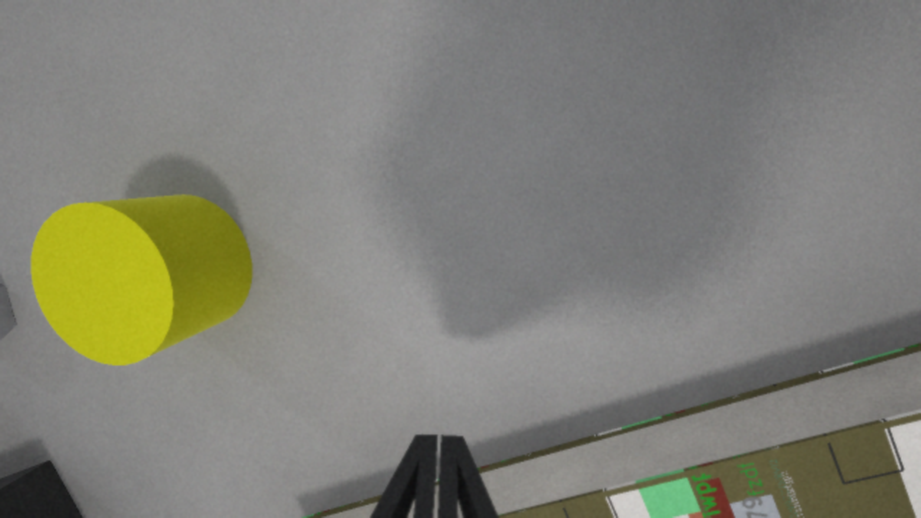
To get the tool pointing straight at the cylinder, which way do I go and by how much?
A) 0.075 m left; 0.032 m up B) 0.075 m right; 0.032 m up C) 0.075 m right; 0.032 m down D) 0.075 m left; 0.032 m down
A
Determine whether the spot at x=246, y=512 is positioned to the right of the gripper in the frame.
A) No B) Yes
A
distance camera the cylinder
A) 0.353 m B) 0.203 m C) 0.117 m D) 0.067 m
C
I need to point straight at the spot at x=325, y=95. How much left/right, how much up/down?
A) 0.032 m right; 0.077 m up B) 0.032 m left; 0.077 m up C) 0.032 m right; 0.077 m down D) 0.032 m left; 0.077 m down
B
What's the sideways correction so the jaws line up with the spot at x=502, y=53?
0.016 m right.
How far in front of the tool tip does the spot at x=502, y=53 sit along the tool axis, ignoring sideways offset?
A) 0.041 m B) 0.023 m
A
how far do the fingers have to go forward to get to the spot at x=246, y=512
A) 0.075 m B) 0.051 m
B
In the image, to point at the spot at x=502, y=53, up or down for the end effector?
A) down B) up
B
